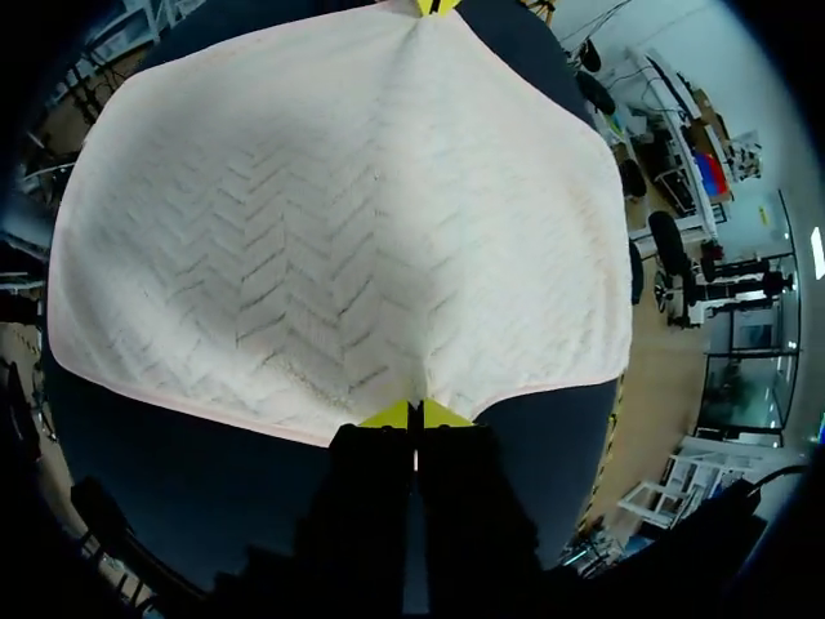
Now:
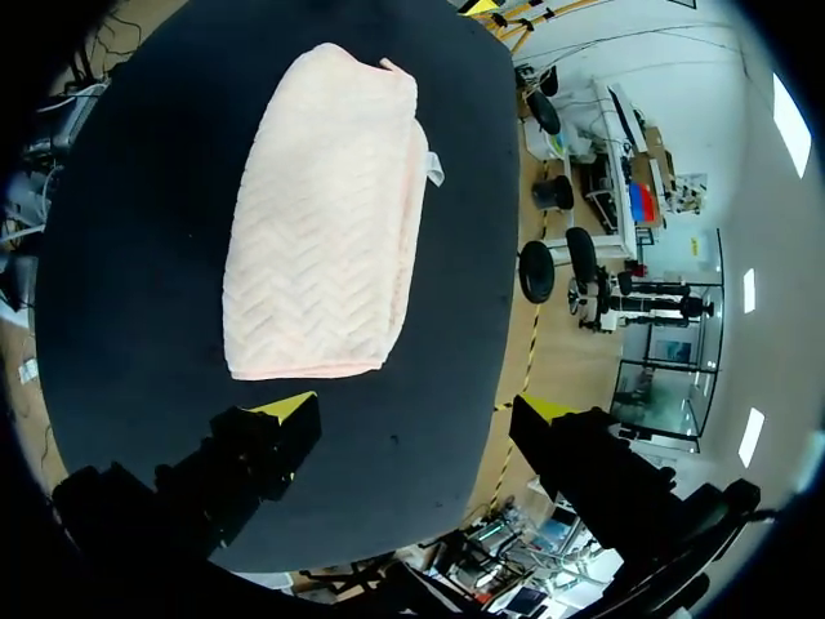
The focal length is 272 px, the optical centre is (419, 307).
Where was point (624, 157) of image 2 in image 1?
[683, 127]
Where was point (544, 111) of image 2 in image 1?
[596, 90]
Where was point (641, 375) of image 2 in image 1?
[727, 368]
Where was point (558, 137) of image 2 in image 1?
[615, 117]
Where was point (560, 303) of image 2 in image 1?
[649, 302]
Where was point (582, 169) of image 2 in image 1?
[643, 151]
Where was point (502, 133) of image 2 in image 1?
[565, 93]
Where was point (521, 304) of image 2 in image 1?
hidden
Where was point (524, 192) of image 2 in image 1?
hidden
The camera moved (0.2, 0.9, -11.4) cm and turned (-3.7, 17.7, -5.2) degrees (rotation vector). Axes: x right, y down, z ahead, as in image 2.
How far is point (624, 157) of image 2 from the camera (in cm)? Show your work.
In image 1: (683, 127)
Lens distortion: too large to triangulate
Depth ≈ 118.5 cm
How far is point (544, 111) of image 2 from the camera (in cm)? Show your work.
In image 1: (596, 90)
Lens distortion: too large to triangulate
Depth ≈ 107.0 cm
